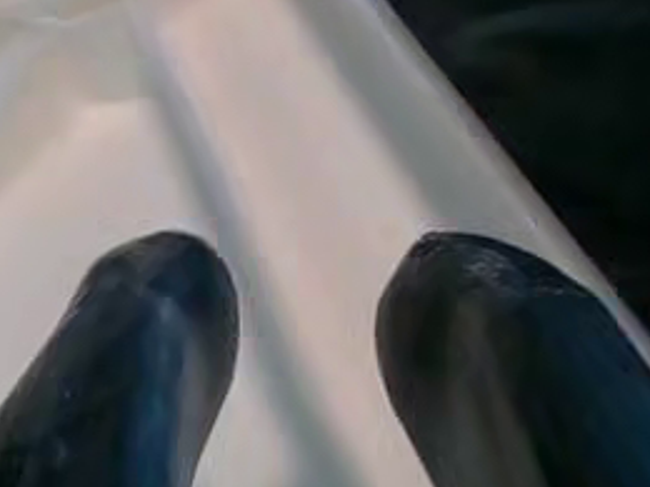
1. For this image, determine the depth of pixel (31, 378).
approximately 7.4 centimetres
2. How far into the scene is pixel (593, 448), counting from the camera?
approximately 6.6 centimetres
3. Can you estimate how far pixel (161, 363) is from pixel (31, 378)?
approximately 1.0 centimetres
4. How far does pixel (161, 363) lie from the point of view of this shot?
approximately 7.4 centimetres
5. Tell me how far into the scene pixel (551, 280) sits, measured from the camera.
approximately 8.1 centimetres
6. Where along the depth axis is pixel (181, 288), counting from the camera?
approximately 8.5 centimetres
